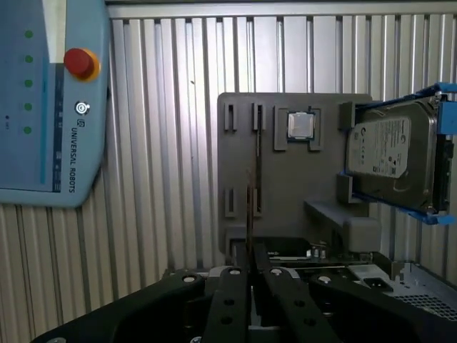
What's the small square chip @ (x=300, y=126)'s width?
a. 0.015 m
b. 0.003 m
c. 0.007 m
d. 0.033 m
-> d.
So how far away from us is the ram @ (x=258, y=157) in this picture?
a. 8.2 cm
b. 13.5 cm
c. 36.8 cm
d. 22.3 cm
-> c.
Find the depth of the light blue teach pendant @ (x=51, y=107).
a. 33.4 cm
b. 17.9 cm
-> a.
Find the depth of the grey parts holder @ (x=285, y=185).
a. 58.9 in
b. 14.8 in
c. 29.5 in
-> b.
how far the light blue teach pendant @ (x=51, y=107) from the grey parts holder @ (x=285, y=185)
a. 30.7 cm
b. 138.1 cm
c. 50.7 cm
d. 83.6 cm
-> a.
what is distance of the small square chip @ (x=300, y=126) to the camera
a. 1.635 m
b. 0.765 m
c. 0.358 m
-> c.
